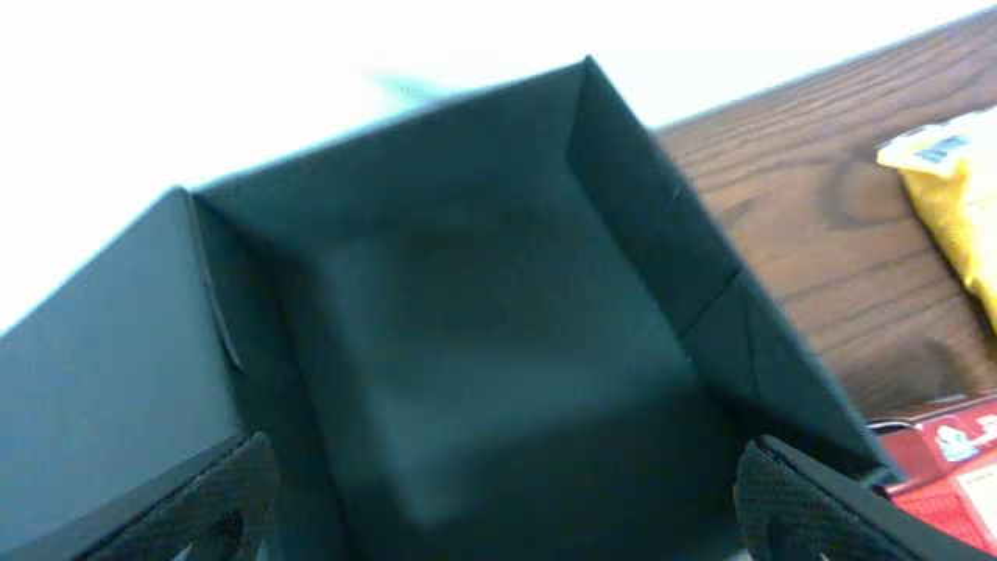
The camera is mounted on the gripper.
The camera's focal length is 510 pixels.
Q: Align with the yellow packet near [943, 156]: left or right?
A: Right
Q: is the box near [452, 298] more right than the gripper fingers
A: No
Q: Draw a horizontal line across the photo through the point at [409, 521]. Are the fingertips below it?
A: No
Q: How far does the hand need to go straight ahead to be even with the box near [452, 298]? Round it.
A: 16 centimeters
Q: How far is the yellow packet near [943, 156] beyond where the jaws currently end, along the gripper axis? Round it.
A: 21 centimeters
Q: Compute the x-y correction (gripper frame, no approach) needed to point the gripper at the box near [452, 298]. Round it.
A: Left by 3 centimeters; down by 5 centimeters
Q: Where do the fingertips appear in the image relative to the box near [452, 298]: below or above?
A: Below
